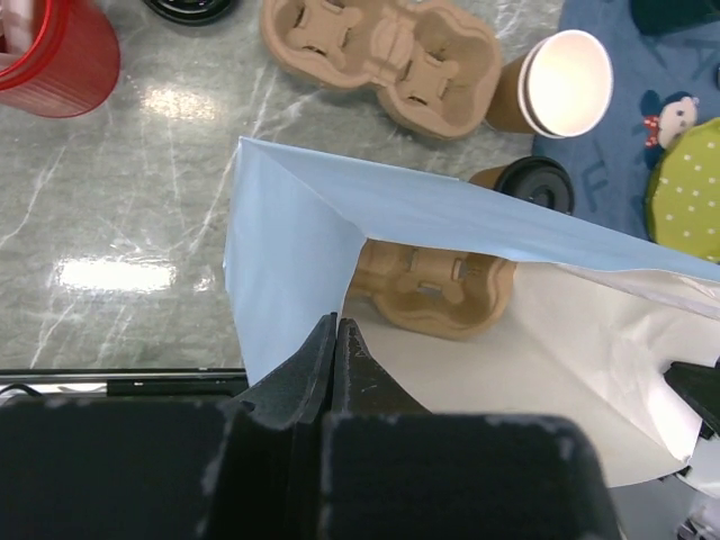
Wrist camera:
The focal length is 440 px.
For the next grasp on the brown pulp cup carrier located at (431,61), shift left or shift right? Right
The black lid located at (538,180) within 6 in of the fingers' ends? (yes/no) No
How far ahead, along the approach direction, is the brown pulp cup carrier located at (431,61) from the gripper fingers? 345 mm
